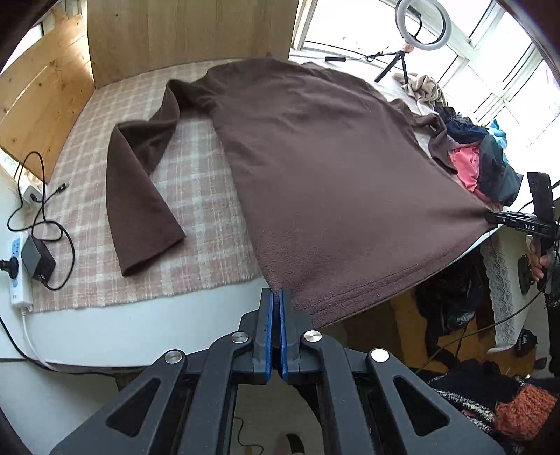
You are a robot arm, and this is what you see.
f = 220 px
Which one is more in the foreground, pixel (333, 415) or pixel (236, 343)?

pixel (333, 415)

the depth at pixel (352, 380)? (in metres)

0.053

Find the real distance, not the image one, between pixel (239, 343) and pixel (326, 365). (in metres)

0.033

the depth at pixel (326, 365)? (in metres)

0.061

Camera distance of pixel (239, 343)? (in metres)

0.072

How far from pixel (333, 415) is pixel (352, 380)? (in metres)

0.015

